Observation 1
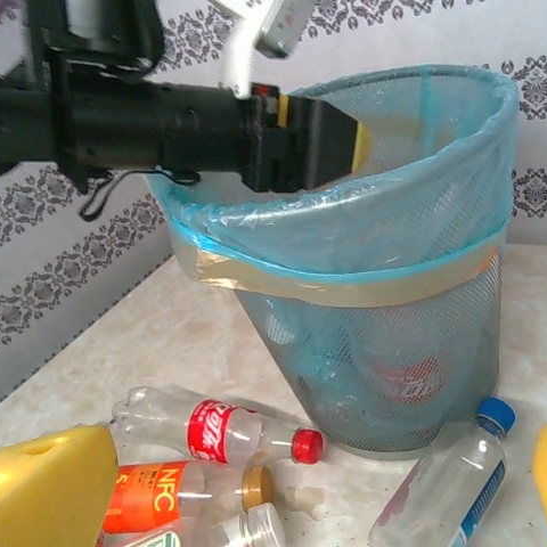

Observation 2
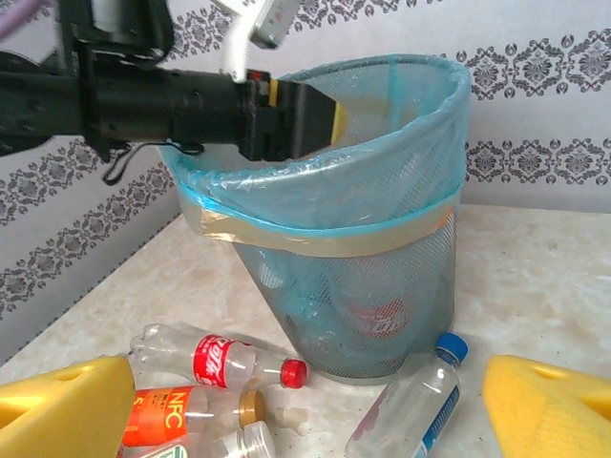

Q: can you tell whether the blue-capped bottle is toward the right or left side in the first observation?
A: right
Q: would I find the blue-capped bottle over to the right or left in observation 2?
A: right
